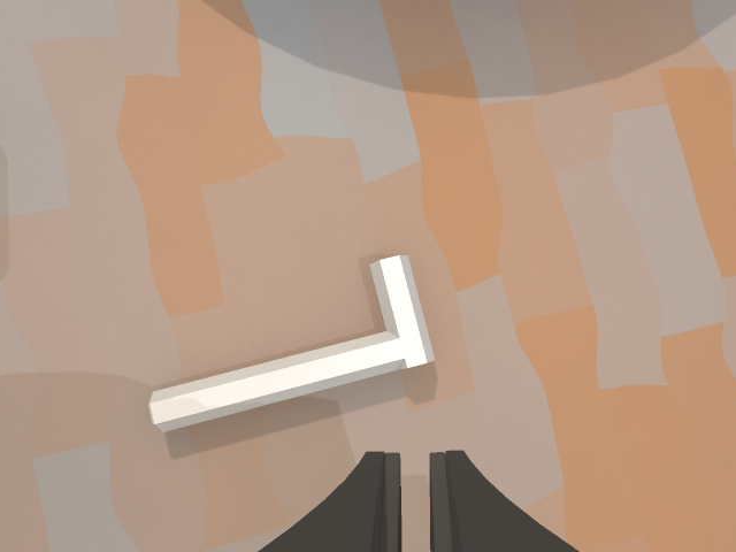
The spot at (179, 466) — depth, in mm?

Roughly 128 mm

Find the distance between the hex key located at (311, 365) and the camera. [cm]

Roughly 12.4 cm

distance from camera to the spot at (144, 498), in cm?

Roughly 12.7 cm

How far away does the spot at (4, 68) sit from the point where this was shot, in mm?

Roughly 135 mm

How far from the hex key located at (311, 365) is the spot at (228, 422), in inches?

Roughly 0.8 in

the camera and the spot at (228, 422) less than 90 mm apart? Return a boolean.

False

